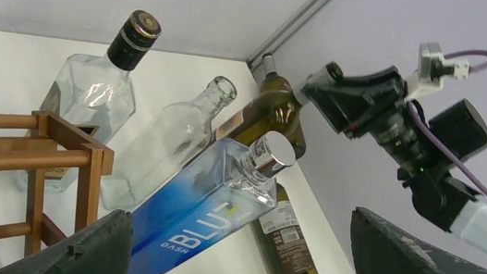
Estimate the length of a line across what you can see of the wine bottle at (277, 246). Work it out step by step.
True size ≈ 7.6 cm
Opposite edges: (262, 253), (303, 237)
Size in the image = √((303 − 262)² + (253 − 237)²) = 44 px
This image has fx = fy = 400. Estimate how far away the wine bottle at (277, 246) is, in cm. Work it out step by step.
Depth = focal length × true size / size in the image = 400 × 7.6 / 44 = 69.1 cm
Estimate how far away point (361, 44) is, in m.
0.865
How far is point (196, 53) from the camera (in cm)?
89.8
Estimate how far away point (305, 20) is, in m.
0.928
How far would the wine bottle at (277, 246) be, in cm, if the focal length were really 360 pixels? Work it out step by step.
Depth = focal length × true size / size in the image = 360 × 7.6 / 44 = 62.2 cm
